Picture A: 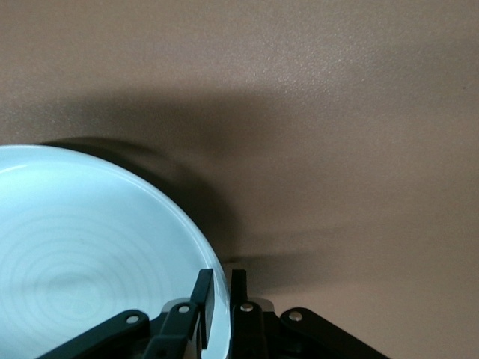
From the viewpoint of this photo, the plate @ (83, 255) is 0.15 m away.
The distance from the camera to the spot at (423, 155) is 0.15 m.
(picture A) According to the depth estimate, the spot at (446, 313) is 0.17 m from the camera.
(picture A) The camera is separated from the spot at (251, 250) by 0.16 m.
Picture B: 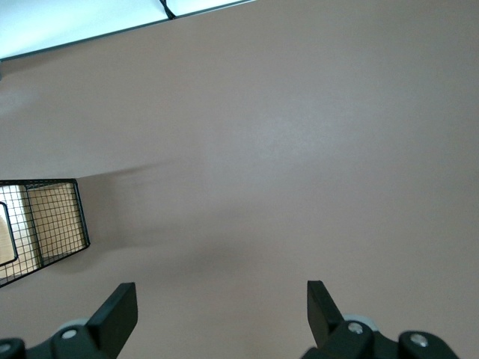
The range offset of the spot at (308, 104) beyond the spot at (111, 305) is 0.49 m.
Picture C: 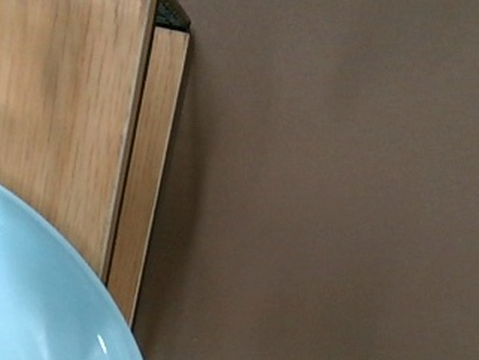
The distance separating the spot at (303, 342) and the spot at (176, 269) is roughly 0.09 m.
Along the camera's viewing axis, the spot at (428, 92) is 0.32 m out.
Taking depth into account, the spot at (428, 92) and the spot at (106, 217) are 0.22 m apart.
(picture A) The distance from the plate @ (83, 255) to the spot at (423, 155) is 0.18 m.
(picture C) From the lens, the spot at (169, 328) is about 0.34 m away.
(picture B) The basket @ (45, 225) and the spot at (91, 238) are 0.13 m apart.
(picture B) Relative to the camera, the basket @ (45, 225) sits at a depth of 0.54 m.
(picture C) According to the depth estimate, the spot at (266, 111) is 0.32 m from the camera.
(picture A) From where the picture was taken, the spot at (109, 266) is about 0.15 m away.
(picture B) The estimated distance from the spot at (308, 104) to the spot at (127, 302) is 0.56 m.
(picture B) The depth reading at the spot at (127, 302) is 0.14 m.
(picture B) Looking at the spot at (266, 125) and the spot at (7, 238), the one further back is the spot at (266, 125).
